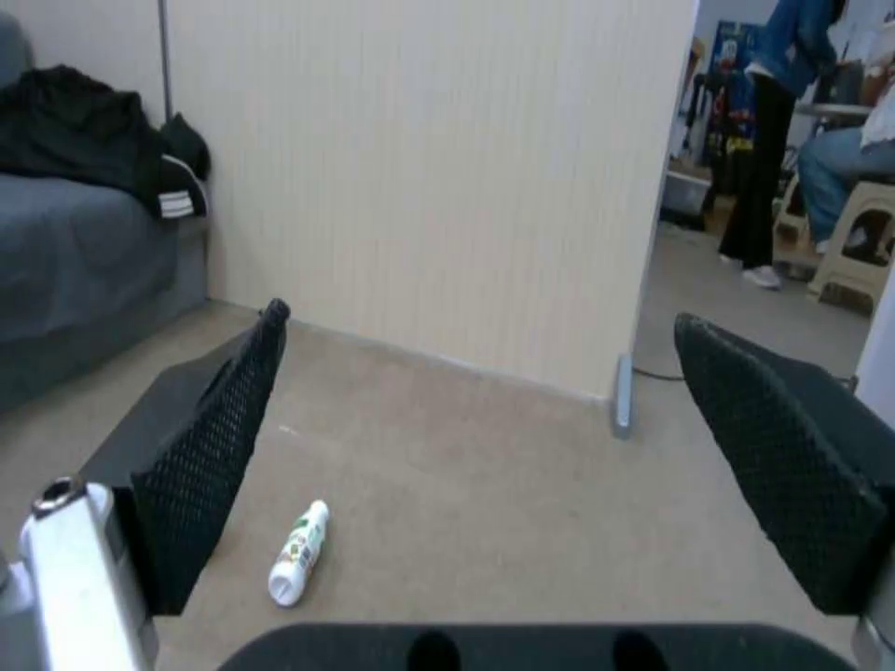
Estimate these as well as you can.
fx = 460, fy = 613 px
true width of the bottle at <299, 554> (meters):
0.05
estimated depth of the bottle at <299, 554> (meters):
0.63
